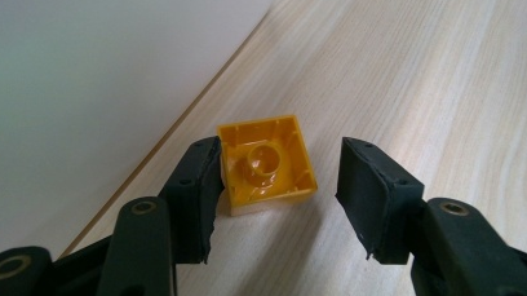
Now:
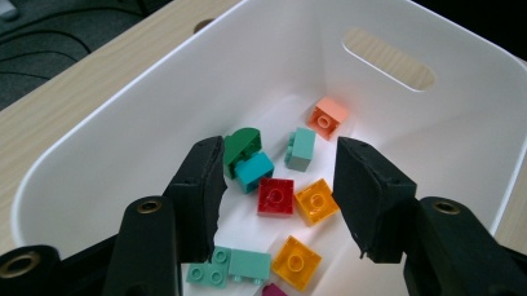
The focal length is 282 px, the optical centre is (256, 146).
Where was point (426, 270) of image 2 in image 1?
on the gripper
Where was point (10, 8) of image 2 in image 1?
out of view
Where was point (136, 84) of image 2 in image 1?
out of view
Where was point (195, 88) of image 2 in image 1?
out of view
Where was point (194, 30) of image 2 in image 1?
out of view
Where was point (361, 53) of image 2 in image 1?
out of view
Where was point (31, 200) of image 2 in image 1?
out of view
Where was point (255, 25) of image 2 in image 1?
out of view
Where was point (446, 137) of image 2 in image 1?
out of view
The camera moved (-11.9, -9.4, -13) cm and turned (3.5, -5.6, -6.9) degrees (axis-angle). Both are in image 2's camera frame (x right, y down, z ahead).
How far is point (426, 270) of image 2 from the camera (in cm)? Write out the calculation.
Match in image 1: it moves with the camera, so can't triangulate
Depth by eye ~ 6.3 cm
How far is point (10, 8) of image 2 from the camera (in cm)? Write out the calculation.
Match in image 1: out of view, so can't triangulate
Depth by eye ~ 119.6 cm
